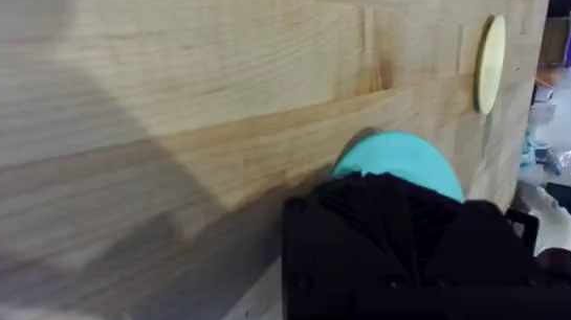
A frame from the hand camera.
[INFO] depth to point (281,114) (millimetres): 158
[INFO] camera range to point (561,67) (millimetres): 2042
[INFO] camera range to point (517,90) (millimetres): 724
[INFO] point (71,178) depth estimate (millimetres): 93
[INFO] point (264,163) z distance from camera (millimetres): 154
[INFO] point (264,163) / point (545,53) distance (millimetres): 2376
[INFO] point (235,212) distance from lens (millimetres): 145
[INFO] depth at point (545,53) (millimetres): 2021
